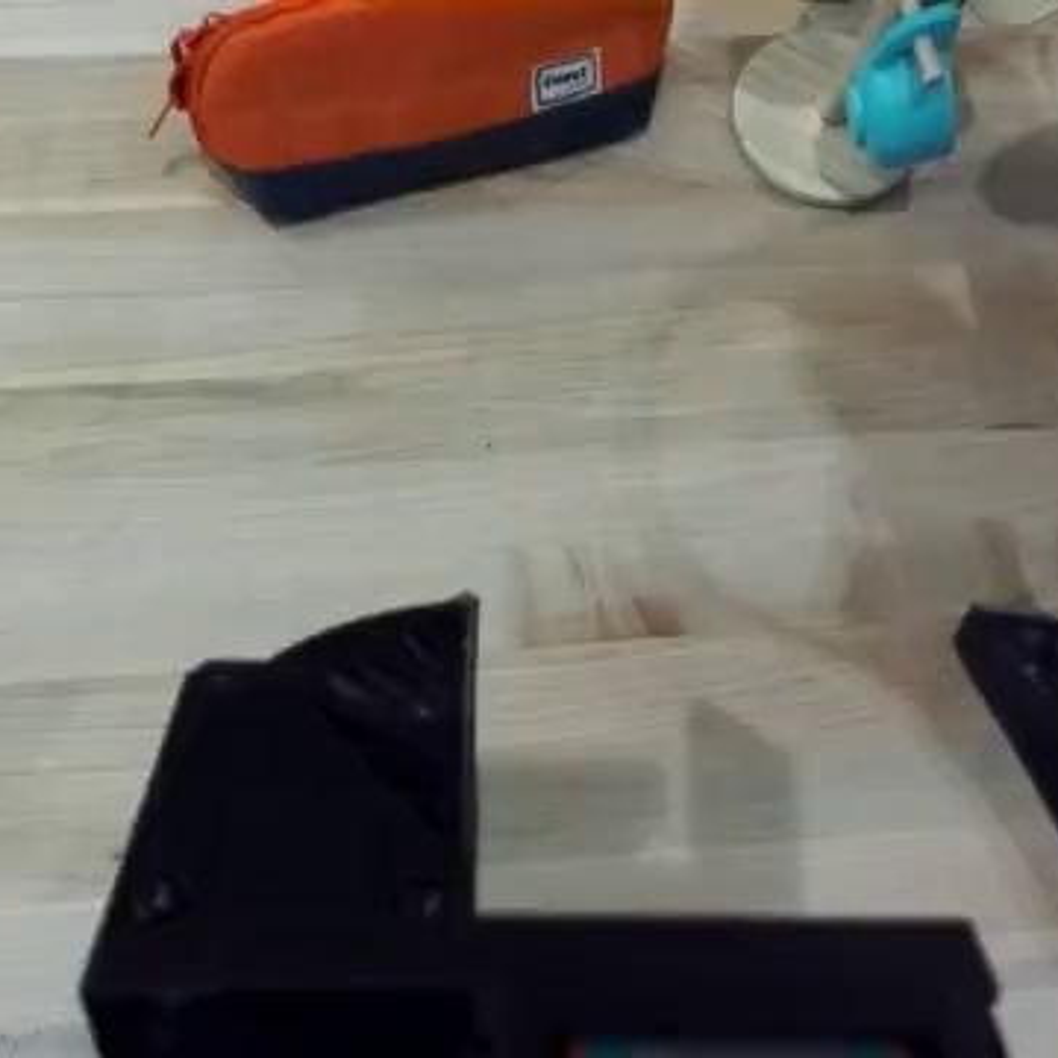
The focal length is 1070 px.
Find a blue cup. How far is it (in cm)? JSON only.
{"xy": [897, 107], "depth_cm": 47.7}
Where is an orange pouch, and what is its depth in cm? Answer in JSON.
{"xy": [362, 101], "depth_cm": 48.6}
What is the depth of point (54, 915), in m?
0.445
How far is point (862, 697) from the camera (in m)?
0.484
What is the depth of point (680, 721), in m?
0.477
